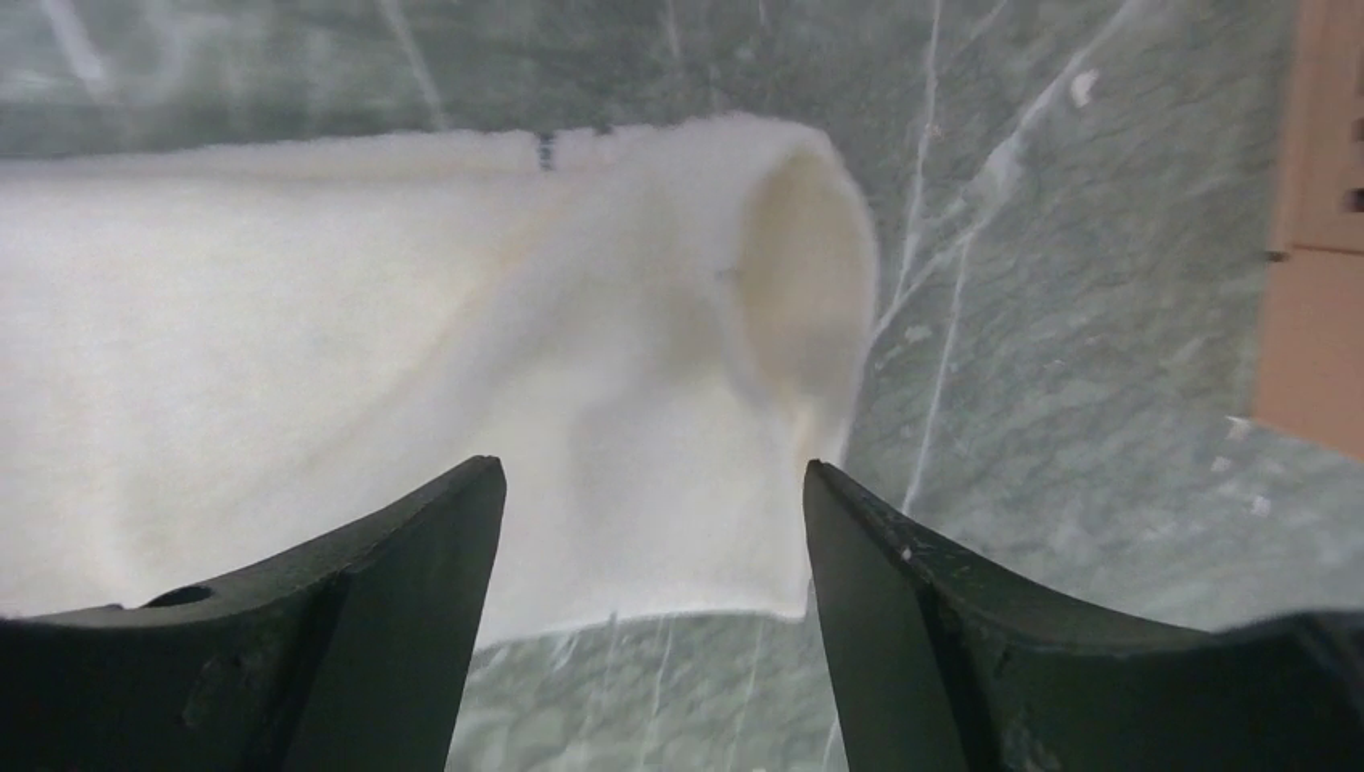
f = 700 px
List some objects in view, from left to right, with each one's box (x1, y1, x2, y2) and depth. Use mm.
- white cloth: [0, 116, 877, 647], 186 mm
- brown cardboard box: [1255, 0, 1364, 458], 231 mm

